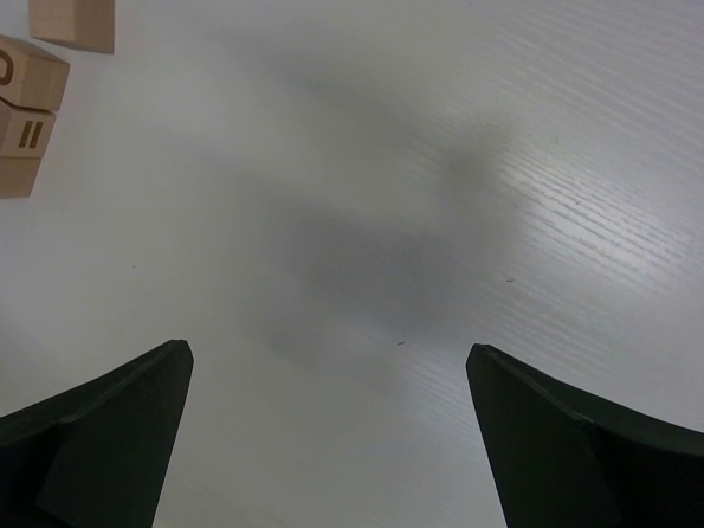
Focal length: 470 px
How far is the plain cube located at (13,130) laterally from where the fingertips are (metres)? Number only. Positive means left. +0.182
How big is the sideways gap from the hand to the light-tan wooden block located at (19,71), and which way (metres)? Number only. Count left as positive. +0.169
gripper pushed 0.35 m where it points... still short of the plain cube located at (13,130)? (yes/no) no
How far is it, along the gripper's heading, from the fingertips to the light-tan wooden block located at (19,71) (metres)? Number only. 0.178
